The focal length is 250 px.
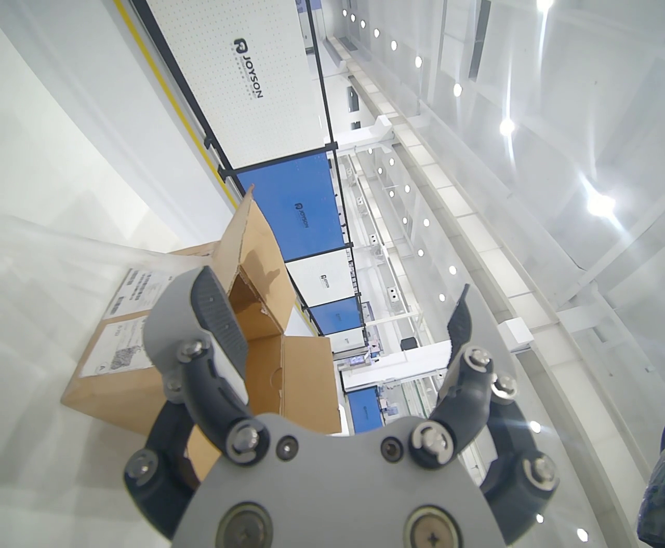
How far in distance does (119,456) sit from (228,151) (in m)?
2.54

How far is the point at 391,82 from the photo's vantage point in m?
7.07

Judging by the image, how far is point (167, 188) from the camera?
1.60 meters

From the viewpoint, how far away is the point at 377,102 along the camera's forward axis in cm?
727.7

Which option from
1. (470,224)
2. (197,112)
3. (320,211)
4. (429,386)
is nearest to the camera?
(197,112)

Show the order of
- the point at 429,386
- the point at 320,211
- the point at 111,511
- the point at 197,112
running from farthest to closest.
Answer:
1. the point at 429,386
2. the point at 320,211
3. the point at 197,112
4. the point at 111,511

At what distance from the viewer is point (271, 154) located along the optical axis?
2.37 m

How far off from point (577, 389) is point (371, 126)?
7.58m

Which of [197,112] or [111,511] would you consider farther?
[197,112]

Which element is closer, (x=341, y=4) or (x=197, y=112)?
(x=197, y=112)

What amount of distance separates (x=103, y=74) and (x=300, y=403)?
1.94 m

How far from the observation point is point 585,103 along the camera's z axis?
9.968 feet

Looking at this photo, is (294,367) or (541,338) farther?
(541,338)

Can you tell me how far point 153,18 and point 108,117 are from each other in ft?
3.12

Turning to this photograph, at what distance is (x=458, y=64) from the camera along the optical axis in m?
4.79

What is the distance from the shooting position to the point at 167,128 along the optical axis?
1.73 metres

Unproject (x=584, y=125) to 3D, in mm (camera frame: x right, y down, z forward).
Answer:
(3452, -2093, 3165)

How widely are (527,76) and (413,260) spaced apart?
487.6 centimetres

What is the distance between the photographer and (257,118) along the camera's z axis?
6.911ft

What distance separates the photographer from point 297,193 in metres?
2.73

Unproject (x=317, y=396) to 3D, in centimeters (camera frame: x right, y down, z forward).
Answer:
(-4.8, 26.7, 53.3)

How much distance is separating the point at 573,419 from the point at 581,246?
2.85 m

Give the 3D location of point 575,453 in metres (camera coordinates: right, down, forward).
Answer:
(4.123, 3.157, 3.895)
